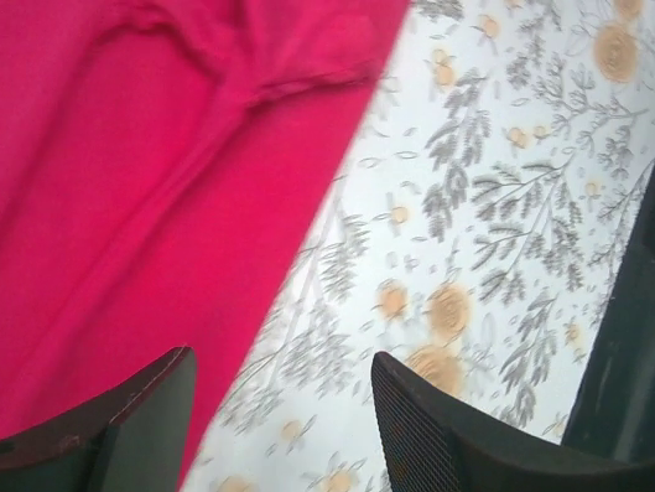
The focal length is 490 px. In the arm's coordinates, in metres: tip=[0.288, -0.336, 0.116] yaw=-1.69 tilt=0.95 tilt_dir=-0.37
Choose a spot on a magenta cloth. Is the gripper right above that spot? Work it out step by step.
Magenta cloth: at (115, 166)
Going straight down, the gripper lands at: (219, 344)
Error right in the image ≈ -0.049 m
Error up in the image ≈ 0.082 m
Image right, in the arm's axes = (cos(yaw), sin(yaw)) = (cos(-1.69), sin(-1.69)) = (-0.119, -0.993)
Image up, in the arm's axes = (-sin(yaw), cos(yaw)) = (0.993, -0.119)
Move = error right × image right + error up × image up = -0.049 × (-0.119, -0.993) + 0.082 × (0.993, -0.119) = (0.087, 0.039) m
Target = tip + move = (0.288, -0.336) + (0.087, 0.039) = (0.375, -0.297) m
Distance to move = √(0.087² + 0.039²) = 0.095 m
Lined up (within 0.02 m)? 0.095 ≥ 0.02, so no
